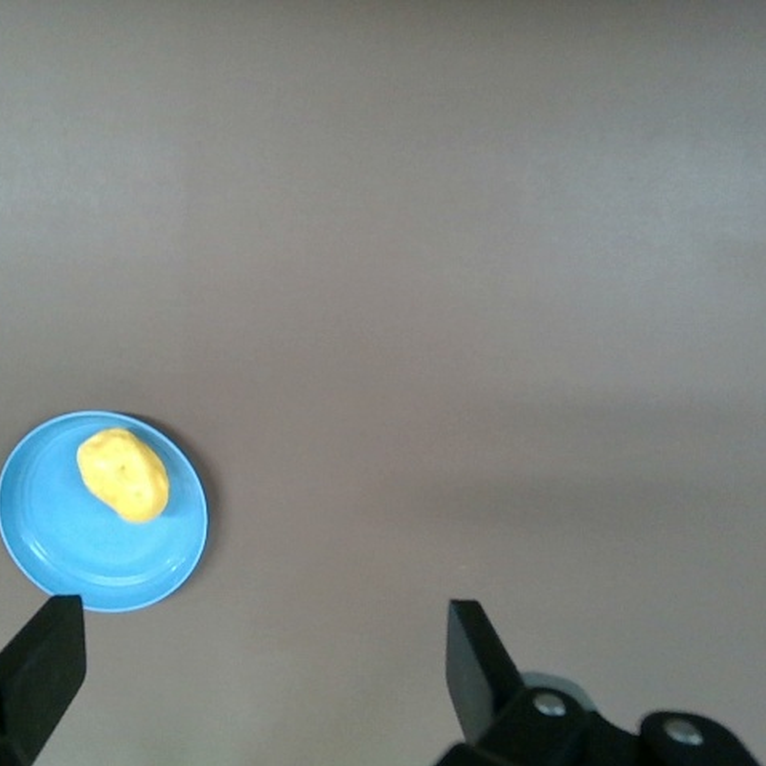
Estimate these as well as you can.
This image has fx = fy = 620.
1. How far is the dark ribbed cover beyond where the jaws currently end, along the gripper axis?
Dark ribbed cover not found.
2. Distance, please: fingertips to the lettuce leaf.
Not in this picture.
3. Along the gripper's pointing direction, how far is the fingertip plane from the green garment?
Green garment not found.
